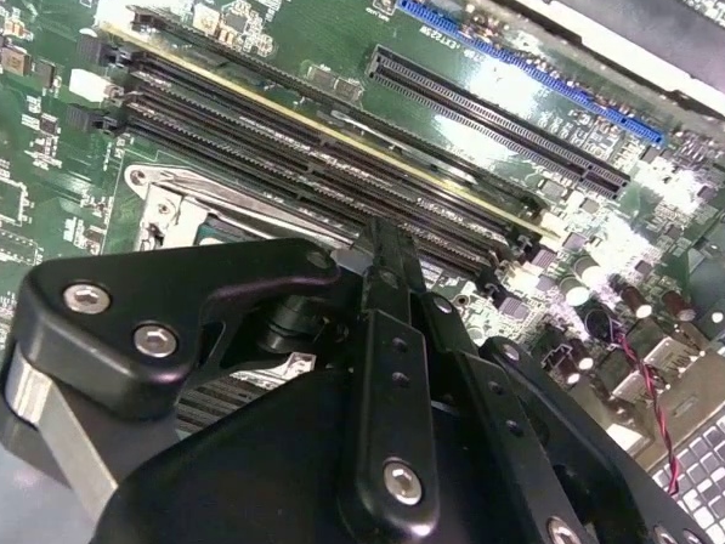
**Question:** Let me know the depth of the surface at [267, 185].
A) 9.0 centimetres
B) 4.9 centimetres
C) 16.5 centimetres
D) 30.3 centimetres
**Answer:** C) 16.5 centimetres

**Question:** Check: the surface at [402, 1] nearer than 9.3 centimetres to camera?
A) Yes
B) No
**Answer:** B) No

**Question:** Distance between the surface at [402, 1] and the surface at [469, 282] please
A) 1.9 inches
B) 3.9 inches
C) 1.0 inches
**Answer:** B) 3.9 inches

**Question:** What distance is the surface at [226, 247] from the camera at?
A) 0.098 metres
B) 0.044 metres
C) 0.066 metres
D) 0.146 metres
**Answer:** A) 0.098 metres

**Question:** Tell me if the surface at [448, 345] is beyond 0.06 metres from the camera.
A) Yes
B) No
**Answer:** A) Yes

